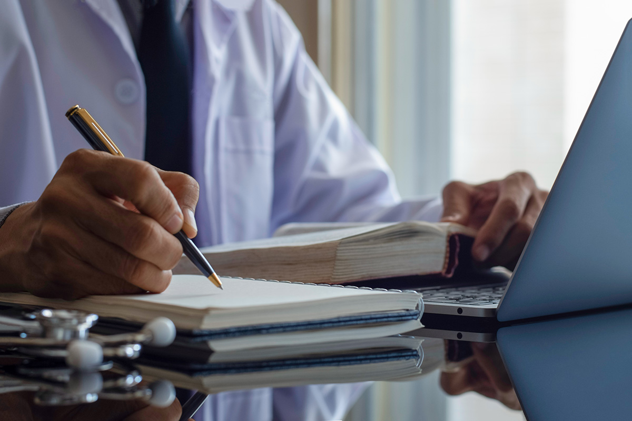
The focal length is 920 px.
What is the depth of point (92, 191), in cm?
50.8
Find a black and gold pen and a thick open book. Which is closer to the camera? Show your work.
Black and gold pen: pixel (111, 148), depth ~ 54.6 cm
Thick open book: pixel (346, 251), depth ~ 60.3 cm
Comparison: 54.6 < 60.3
Closer: black and gold pen
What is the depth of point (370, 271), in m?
0.62
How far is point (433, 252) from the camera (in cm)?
65.7
